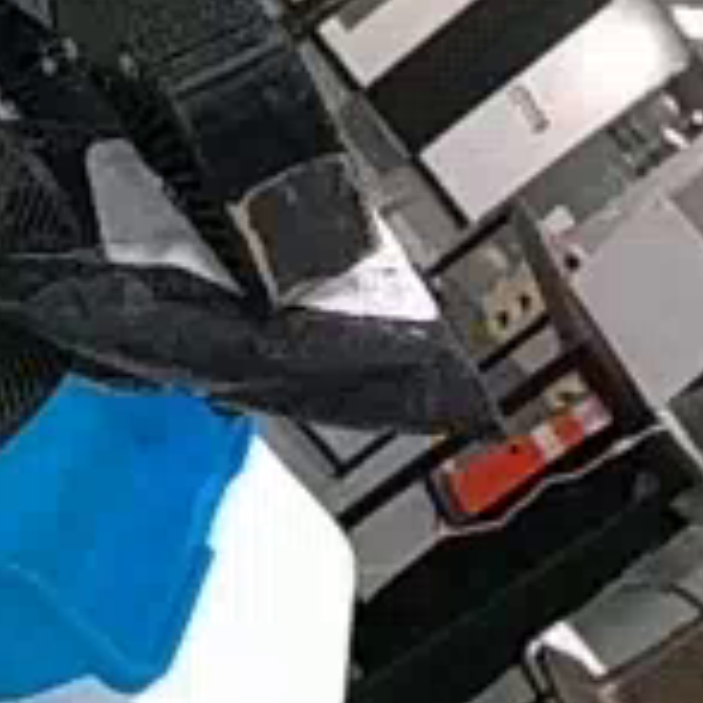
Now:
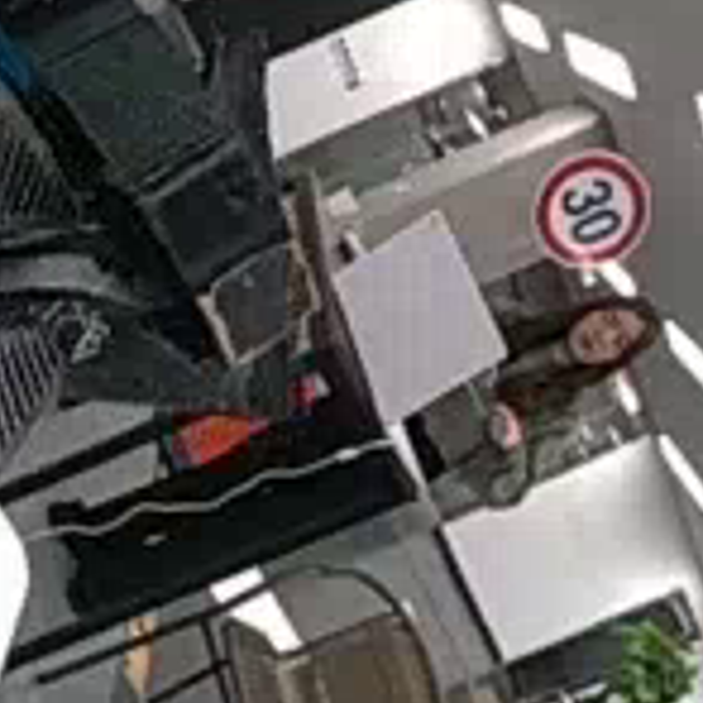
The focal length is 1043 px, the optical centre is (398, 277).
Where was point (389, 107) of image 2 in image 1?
[581, 141]
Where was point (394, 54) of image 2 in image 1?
[575, 87]
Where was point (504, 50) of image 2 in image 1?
[686, 53]
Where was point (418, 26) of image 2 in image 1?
[593, 53]
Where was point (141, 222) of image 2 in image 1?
moved
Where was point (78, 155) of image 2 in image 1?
moved
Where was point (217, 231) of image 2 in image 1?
moved
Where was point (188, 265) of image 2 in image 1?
moved
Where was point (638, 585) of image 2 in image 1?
out of view
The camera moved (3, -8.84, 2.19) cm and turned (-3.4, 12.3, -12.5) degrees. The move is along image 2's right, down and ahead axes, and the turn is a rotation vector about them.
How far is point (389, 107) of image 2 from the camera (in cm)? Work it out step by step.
Match in image 1: (581, 141)
Lens distortion: small
With the camera's turn undone = (581, 141) rotated by (3.4, -12.3, 12.5) degrees = (389, 99)
Parallax in y = 99 - 107 = -8 px, too small to triangulate
Depth ≈ 797.3 cm
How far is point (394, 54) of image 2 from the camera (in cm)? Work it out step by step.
Match in image 1: (575, 87)
Lens distortion: small
With the camera's turn undone = (575, 87) rotated by (3.4, -12.3, 12.5) degrees = (395, 45)
Parallax in y = 45 - 54 = -9 px, too small to triangulate
Depth ≈ 789.0 cm
